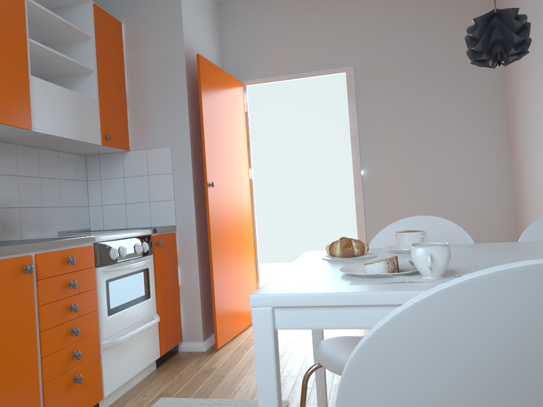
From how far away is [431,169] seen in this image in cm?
373

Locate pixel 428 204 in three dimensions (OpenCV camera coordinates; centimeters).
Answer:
(136, 5, 374)

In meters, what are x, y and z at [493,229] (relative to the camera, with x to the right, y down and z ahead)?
(1.82, 0.24, 3.62)

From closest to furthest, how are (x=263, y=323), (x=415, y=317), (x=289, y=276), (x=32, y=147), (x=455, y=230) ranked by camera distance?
(x=415, y=317) < (x=263, y=323) < (x=289, y=276) < (x=455, y=230) < (x=32, y=147)

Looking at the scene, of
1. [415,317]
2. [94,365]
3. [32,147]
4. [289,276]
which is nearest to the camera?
[415,317]

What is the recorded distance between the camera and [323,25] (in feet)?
12.9

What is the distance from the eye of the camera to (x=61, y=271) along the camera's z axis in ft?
6.67

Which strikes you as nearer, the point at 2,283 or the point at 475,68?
the point at 2,283

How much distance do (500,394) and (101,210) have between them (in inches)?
126

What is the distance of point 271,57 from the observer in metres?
4.04

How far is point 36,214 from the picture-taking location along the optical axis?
9.46ft

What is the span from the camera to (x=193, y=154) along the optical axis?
10.8ft

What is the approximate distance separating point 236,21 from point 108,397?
3146 millimetres

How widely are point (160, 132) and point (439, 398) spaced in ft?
9.84

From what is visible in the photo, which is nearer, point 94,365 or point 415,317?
point 415,317

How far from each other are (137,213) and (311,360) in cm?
154

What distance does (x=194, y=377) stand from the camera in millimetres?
2690

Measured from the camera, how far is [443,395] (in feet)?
1.63

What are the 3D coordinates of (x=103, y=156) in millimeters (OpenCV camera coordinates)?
(-1112, -304, 3387)

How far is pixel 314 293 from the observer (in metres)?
0.88

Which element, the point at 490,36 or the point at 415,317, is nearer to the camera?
the point at 415,317

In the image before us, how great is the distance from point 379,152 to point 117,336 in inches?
97.0

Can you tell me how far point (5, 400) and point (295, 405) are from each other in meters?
1.23
